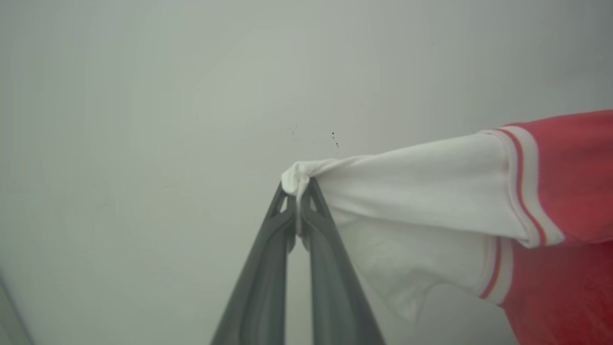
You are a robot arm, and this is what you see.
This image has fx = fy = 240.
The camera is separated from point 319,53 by 47.4 cm.
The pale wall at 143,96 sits 43.7 cm from the camera.
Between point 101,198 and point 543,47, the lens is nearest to point 101,198.
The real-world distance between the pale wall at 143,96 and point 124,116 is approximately 5.3 cm.
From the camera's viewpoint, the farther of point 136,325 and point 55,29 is point 136,325.
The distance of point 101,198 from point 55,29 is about 32.7 cm.
